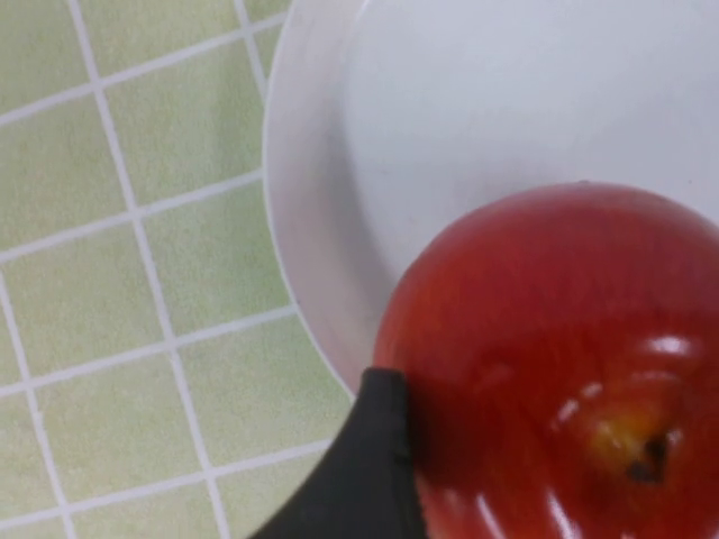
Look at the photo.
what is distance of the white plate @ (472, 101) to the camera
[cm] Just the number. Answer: 18.8
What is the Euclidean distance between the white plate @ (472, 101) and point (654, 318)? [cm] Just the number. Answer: 11.1
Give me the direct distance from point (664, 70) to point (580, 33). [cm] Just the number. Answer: 2.4
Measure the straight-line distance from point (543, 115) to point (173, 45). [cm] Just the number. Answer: 11.2
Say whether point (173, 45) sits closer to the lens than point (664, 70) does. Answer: No.
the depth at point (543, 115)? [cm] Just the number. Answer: 18.4
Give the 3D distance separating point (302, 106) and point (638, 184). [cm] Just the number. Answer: 9.3
